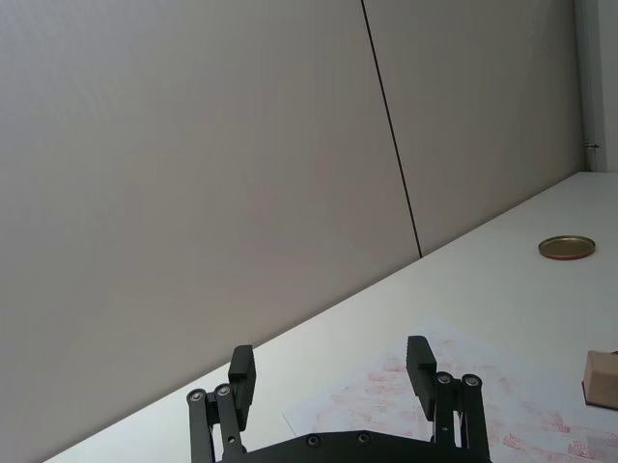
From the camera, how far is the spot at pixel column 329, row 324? It's about 43.1 centimeters away.
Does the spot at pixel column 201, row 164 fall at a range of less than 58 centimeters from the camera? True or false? true
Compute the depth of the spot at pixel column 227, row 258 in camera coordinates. The depth is 48.3 centimeters.
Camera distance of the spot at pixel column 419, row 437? About 28.4 centimeters.
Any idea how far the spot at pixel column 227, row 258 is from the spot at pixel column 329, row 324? About 15.4 centimeters apart.
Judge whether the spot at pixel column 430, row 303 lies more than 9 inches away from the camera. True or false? true
